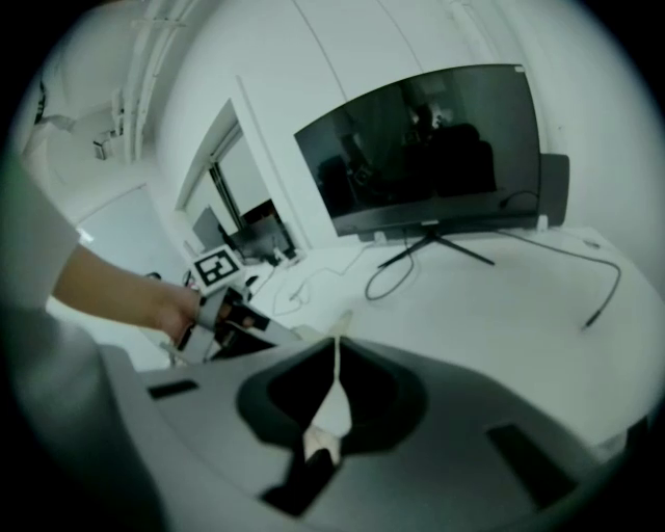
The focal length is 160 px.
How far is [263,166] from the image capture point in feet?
2.394

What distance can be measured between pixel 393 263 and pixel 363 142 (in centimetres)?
35.5

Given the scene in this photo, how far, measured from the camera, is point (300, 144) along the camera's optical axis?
398 millimetres

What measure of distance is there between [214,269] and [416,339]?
0.347 metres

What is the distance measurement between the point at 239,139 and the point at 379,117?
1172 mm

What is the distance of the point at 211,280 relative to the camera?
0.165 meters

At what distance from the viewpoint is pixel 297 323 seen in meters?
0.403

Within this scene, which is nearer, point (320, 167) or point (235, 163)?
point (320, 167)

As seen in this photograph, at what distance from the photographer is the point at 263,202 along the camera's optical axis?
43.93 inches

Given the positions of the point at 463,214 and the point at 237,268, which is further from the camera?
the point at 463,214

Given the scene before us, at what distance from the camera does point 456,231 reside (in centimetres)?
42.9

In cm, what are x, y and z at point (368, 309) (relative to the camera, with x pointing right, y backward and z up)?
(7.5, -36.5, -11.8)

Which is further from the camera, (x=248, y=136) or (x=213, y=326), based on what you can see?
(x=248, y=136)

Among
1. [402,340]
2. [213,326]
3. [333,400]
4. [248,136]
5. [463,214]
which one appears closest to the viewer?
[213,326]

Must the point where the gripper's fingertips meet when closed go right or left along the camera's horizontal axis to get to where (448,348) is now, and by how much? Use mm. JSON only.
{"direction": "right", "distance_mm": 198}

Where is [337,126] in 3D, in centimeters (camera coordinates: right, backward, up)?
(0.0, -32.9, 34.4)

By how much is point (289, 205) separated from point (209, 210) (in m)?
0.450

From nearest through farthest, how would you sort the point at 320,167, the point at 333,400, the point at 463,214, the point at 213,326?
the point at 213,326 < the point at 333,400 < the point at 463,214 < the point at 320,167

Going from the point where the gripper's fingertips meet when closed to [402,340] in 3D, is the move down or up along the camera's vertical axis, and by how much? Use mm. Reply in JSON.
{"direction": "down", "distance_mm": 98}

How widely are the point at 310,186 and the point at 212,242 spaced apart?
0.841 m

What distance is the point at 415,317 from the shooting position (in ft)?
0.970

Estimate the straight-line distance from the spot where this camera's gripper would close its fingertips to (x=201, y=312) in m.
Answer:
0.154

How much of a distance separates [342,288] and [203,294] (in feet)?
1.200

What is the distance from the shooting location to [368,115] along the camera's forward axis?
28.7cm

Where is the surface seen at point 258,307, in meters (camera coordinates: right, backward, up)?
(-0.296, -0.539, -0.175)

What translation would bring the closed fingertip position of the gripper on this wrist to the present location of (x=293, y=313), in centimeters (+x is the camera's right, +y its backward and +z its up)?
(-12.3, -33.9, -10.5)

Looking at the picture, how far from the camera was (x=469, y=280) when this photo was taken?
1.012 feet
